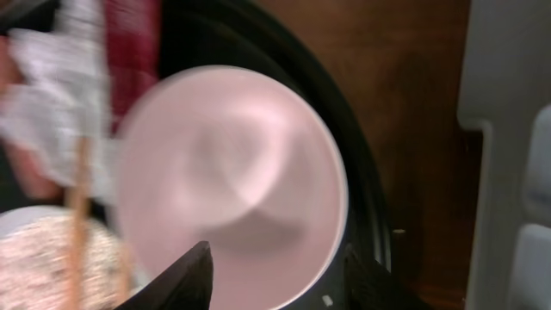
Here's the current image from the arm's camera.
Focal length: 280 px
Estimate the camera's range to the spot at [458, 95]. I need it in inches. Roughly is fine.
6 in

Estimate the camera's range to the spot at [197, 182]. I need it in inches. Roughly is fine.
7 in

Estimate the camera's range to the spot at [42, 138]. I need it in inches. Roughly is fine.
8 in

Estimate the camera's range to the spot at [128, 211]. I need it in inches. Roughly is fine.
6 in

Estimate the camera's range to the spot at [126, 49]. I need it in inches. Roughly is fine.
7 in

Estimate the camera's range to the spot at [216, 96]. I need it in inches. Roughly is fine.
6 in

